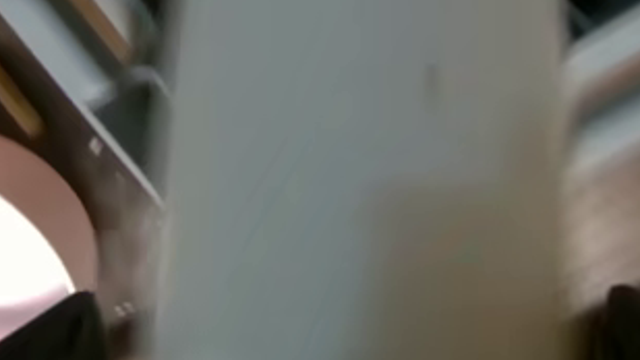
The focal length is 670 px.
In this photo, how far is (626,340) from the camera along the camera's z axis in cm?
8.8

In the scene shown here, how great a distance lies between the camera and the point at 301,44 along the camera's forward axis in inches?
3.46

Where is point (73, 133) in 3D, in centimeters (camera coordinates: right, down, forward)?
(-9.1, -1.8, 25.2)

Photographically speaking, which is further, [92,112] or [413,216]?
[92,112]

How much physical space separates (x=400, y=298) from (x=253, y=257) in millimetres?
18

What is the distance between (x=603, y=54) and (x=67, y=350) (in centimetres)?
13.1

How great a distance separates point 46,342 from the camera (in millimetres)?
81

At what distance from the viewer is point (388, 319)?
7.9cm

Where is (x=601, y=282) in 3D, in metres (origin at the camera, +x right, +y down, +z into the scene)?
(0.112, 0.040, 0.268)

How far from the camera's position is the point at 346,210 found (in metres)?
0.082

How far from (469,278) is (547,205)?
16 millimetres

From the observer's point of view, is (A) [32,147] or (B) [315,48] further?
(A) [32,147]

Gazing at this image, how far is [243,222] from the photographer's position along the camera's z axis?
0.083 m

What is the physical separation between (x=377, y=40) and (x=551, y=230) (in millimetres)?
34

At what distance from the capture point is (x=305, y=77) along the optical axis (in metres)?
0.087

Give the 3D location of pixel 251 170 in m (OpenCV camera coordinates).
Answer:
(-0.008, -0.001, 0.085)

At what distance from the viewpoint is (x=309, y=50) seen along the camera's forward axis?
88 mm

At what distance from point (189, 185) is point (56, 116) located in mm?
181

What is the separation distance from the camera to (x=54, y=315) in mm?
87

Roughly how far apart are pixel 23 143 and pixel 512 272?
220 millimetres

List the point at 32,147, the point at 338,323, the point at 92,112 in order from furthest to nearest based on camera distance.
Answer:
1. the point at 32,147
2. the point at 92,112
3. the point at 338,323

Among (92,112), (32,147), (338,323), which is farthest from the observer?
(32,147)
